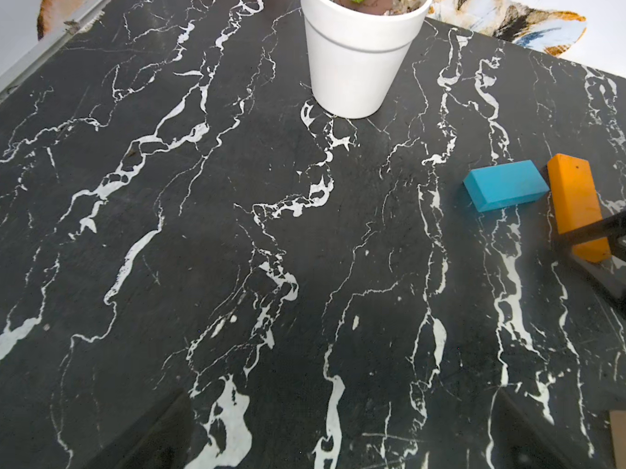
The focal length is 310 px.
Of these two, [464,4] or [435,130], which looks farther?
[464,4]

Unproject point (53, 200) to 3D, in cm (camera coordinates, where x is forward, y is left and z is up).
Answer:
(21.8, 16.7, 2.1)

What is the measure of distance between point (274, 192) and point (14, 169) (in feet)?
0.562

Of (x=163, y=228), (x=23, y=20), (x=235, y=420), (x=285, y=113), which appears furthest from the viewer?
(x=23, y=20)

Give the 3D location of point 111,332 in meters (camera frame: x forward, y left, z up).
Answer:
(0.185, 0.111, -0.051)

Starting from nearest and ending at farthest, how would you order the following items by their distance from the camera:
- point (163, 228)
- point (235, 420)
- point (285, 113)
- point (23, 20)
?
1. point (235, 420)
2. point (163, 228)
3. point (285, 113)
4. point (23, 20)

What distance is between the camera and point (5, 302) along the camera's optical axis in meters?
0.190

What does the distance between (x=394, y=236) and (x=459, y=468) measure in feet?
0.434

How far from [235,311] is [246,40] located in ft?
0.805

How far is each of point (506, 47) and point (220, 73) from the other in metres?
0.314

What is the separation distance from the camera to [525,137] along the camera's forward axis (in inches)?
10.62

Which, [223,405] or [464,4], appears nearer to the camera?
[223,405]

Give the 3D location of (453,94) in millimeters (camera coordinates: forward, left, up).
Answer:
(289, -139, 129)

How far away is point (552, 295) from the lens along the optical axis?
20.5 cm

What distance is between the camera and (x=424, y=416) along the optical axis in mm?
171

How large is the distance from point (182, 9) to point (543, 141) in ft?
1.215

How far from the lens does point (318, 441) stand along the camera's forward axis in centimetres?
16.5

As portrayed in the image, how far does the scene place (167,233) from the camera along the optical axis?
212 mm

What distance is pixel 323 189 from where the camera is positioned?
23.3 centimetres

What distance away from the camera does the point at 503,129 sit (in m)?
0.273

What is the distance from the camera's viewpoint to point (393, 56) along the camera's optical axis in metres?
0.212

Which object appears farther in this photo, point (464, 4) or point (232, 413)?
point (464, 4)

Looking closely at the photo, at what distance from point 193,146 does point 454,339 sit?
22.5 centimetres
